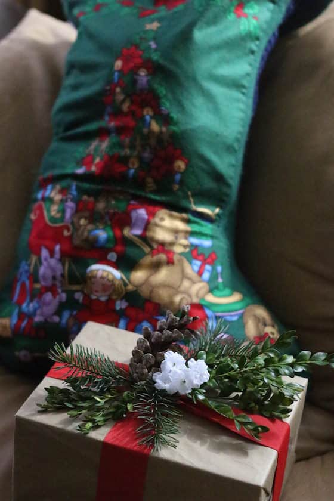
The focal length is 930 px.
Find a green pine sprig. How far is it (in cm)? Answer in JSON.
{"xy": [89, 367], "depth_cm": 69.4}
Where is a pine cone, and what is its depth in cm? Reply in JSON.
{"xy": [158, 343], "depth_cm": 69.0}
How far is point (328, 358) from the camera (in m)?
0.681
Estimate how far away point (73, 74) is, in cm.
89.3
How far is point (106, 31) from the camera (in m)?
0.867
